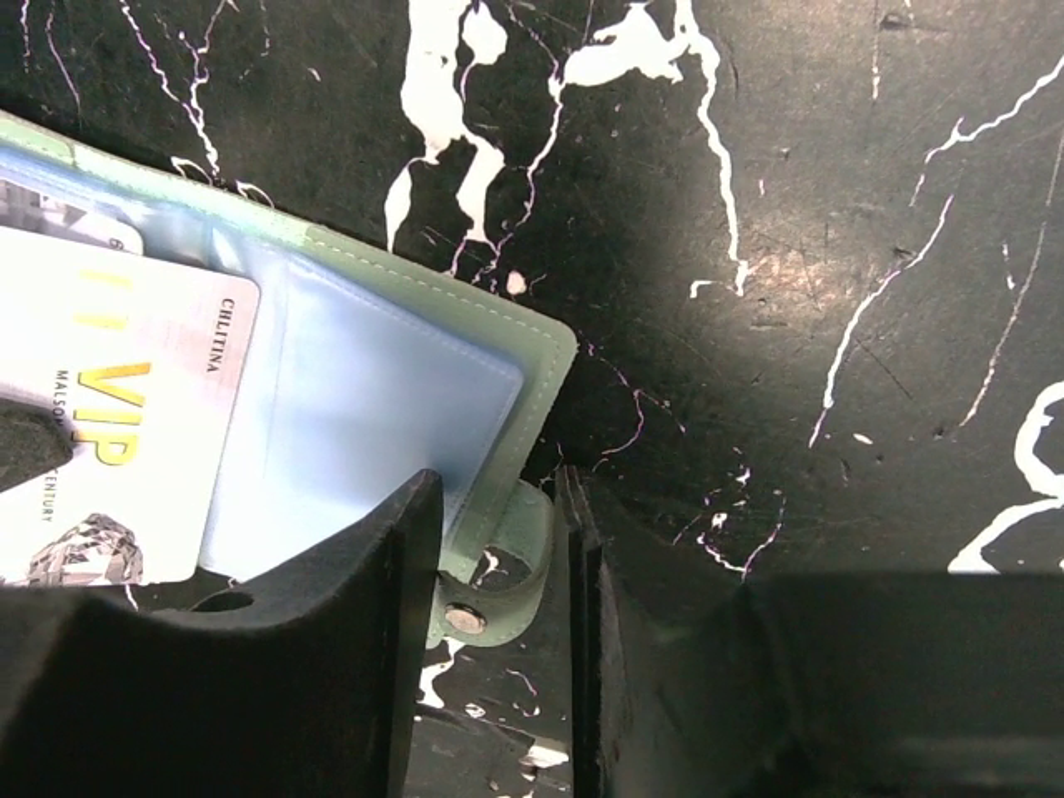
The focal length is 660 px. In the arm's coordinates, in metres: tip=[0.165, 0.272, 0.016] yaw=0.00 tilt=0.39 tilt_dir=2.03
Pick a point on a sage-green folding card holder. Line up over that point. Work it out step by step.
Sage-green folding card holder: pixel (504, 514)
Spot straight below the gripper: (497, 478)
Error right in the picture ~ 0.002 m
Error up in the picture ~ -0.010 m
Picture right, in the arm's axes = (cos(yaw), sin(yaw)) = (cos(0.00), sin(0.00)) = (1.000, 0.000)
Picture up, in the arm's axes = (-sin(yaw), cos(yaw)) = (0.000, 1.000)
Move = error right * picture right + error up * picture up = 0.002 * (1.000, 0.000) + (-0.010) * (0.000, 1.000) = (0.002, -0.010) m
Goal = tip + move = (0.165, 0.272) + (0.002, -0.010) = (0.167, 0.262) m
Length of the move = sqrt(0.002**2 + (-0.010)**2) = 0.010 m
Lined up before moving (within 0.02 m)? 0.010 < 0.02, so yes
